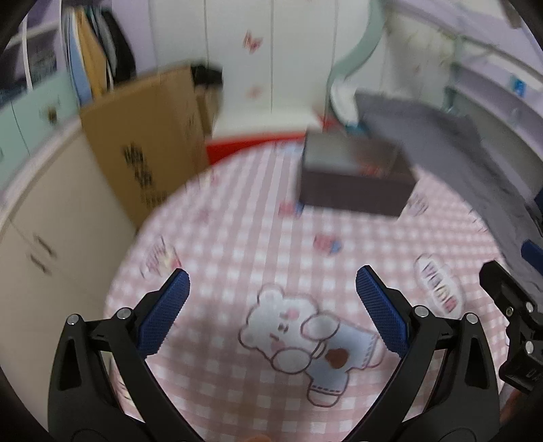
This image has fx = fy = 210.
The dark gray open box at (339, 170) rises 7 cm from the work surface.
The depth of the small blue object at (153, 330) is 7 cm.
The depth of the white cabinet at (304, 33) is 94 cm.
